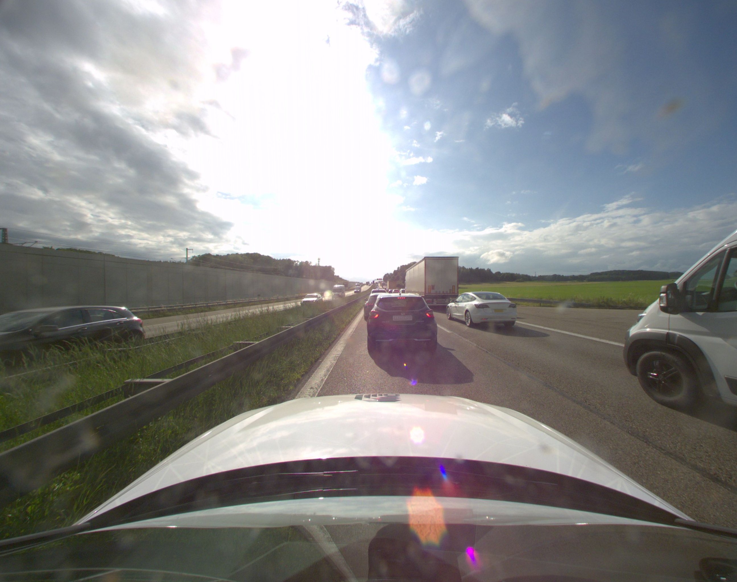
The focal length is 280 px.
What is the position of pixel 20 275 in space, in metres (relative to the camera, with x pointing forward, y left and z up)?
(19.22, 24.61, 0.98)

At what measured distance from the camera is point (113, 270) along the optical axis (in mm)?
26076

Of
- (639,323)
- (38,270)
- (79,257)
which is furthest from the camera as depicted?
(79,257)

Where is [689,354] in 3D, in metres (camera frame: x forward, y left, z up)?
(3.16, -3.61, -0.74)

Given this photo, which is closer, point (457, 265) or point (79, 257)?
point (457, 265)

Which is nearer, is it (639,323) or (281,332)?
(639,323)

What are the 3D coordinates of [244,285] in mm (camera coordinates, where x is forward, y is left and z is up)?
(51685, 24162, 762)

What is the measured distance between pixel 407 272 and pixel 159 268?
2859cm

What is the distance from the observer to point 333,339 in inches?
341

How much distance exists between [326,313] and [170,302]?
31.9m

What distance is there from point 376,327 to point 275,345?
245 cm

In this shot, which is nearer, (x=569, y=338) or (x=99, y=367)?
(x=99, y=367)

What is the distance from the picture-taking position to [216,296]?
4237 cm

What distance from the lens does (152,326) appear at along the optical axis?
17.3ft

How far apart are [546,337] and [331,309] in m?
8.24

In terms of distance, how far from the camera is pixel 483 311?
10.6 meters

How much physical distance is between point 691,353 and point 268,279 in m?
66.2

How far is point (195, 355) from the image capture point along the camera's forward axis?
4.04 meters

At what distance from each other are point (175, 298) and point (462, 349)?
124 feet

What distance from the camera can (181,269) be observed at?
35005 mm

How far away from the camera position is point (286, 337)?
6.01 m

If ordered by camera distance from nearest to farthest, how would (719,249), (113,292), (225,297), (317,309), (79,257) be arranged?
(719,249) < (317,309) < (79,257) < (113,292) < (225,297)

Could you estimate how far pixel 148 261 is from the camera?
1180 inches
